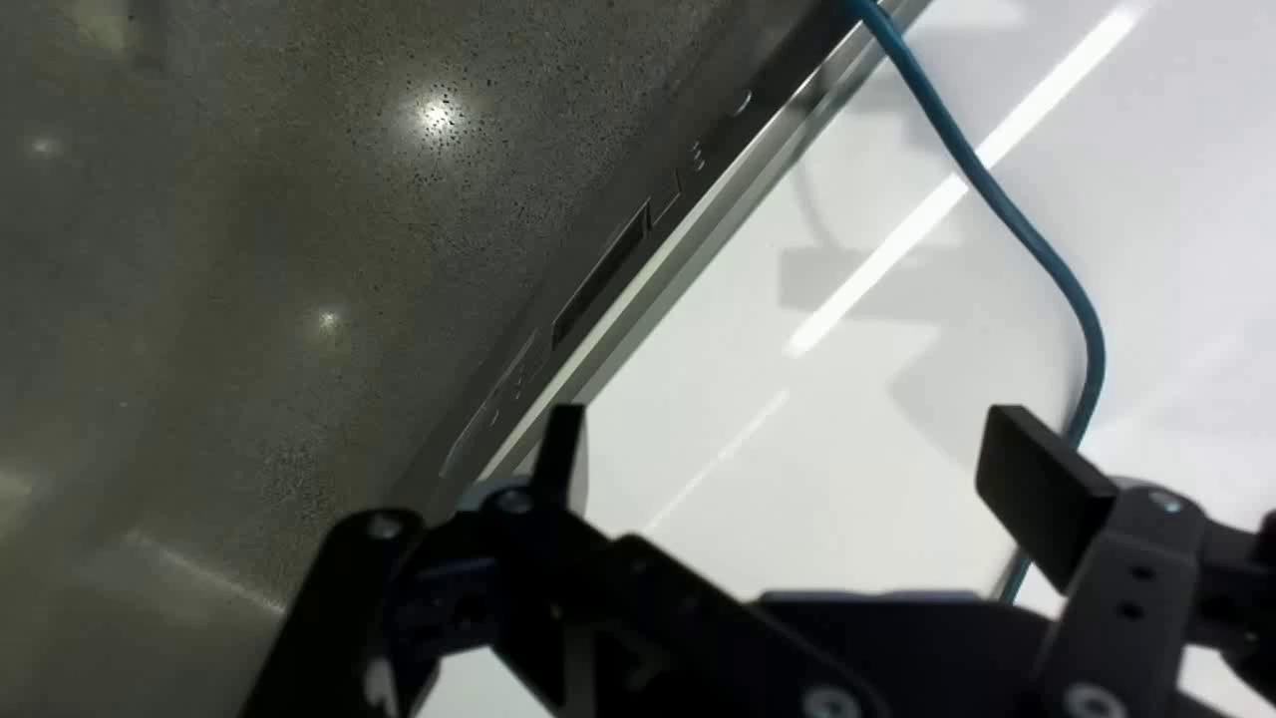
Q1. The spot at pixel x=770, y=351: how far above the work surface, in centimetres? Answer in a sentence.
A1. It's 0.0 cm up.

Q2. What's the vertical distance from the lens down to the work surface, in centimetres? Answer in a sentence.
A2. It's 37.2 cm up.

